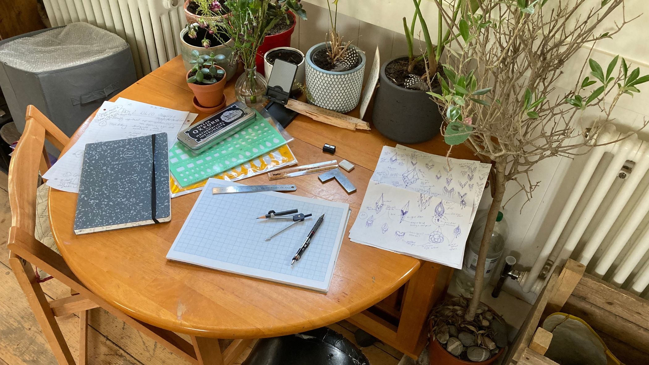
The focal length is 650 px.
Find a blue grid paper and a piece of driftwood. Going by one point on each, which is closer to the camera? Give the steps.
Blue grid paper: pixel (248, 234), depth ≈ 125.0 cm
Piece of driftwood: pixel (327, 115), depth ≈ 147.3 cm
Depths: 125.0 < 147.3
Closer: blue grid paper
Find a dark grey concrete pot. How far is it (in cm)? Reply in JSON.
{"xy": [404, 112], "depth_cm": 137.4}
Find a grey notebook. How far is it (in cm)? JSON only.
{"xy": [123, 185], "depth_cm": 131.4}
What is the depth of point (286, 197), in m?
1.317
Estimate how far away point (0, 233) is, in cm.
203.6
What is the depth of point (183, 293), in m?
1.157
